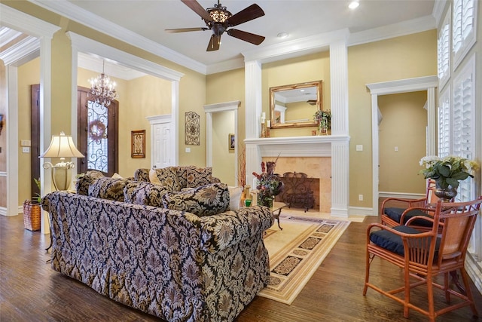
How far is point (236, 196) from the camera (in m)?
2.034
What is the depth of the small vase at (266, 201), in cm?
354.3
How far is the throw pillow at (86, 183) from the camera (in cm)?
240.0
